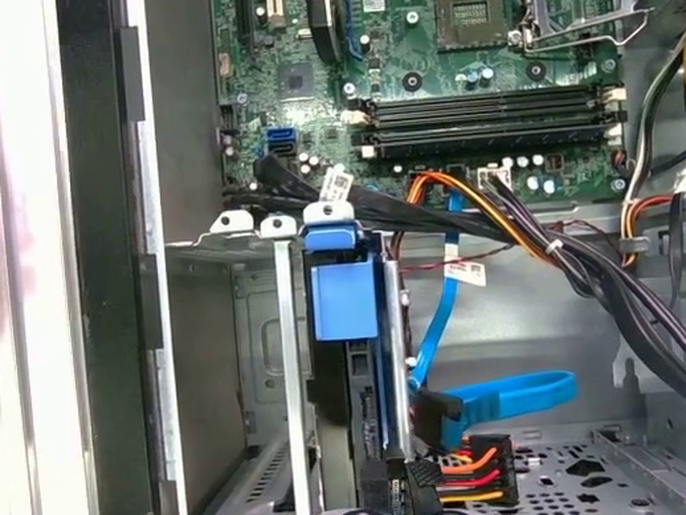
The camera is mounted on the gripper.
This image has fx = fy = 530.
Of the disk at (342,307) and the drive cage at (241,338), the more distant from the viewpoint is the drive cage.
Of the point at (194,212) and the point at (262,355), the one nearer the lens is the point at (194,212).
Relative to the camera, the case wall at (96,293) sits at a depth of 0.172 m.
